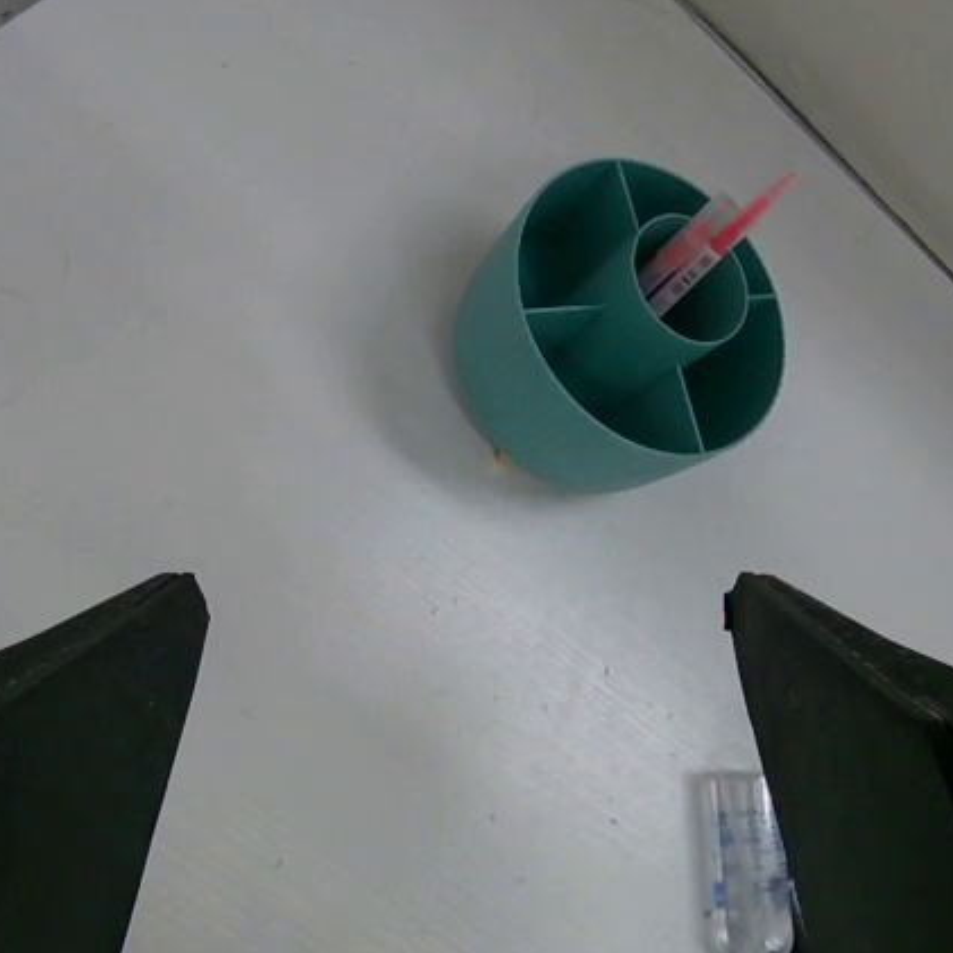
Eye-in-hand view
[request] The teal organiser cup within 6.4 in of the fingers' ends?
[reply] no
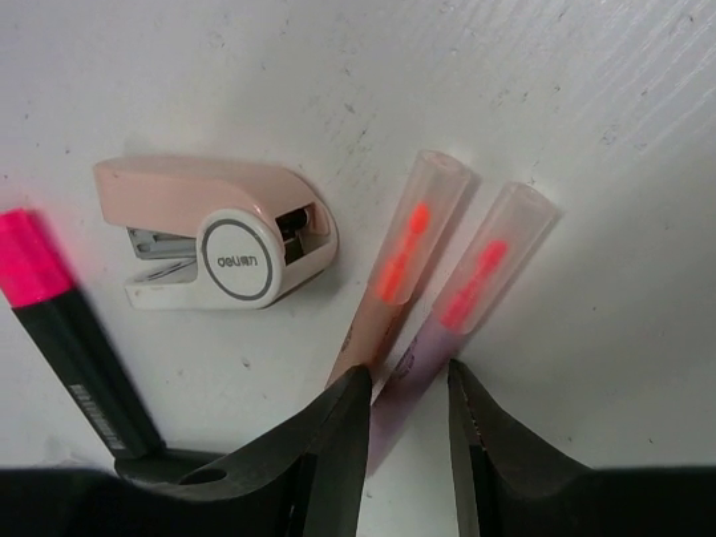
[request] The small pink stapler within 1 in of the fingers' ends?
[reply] no
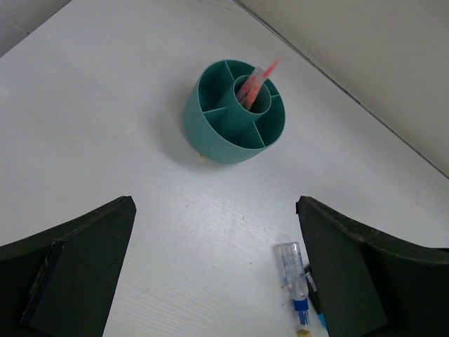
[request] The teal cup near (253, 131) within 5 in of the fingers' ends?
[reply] no
